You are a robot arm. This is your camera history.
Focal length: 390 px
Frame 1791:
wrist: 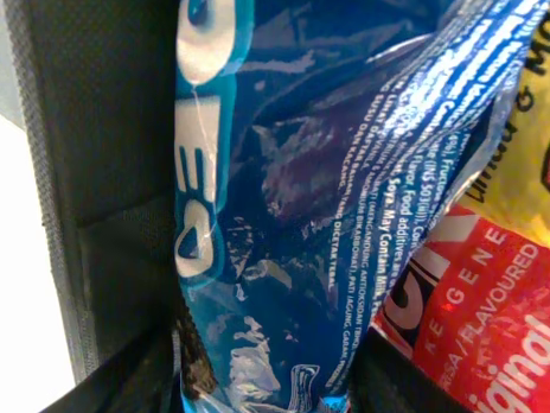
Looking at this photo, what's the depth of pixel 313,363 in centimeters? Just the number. 7.3
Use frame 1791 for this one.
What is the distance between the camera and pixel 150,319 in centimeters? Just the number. 8.4
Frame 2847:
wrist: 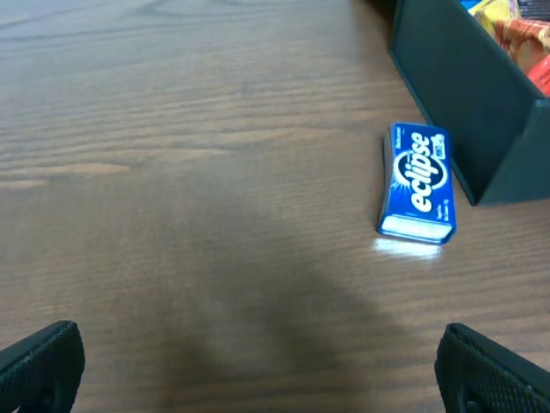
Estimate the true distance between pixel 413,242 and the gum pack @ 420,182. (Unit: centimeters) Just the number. 3.6
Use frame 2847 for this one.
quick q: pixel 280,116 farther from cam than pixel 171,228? Yes.
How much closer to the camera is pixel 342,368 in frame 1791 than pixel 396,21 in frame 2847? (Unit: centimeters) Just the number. 25.2
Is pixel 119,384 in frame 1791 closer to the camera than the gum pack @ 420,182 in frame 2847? Yes.
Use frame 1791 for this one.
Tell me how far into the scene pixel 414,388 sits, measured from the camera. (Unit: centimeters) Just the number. 6.3
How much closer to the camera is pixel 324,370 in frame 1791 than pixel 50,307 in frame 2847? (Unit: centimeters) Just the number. 13.6
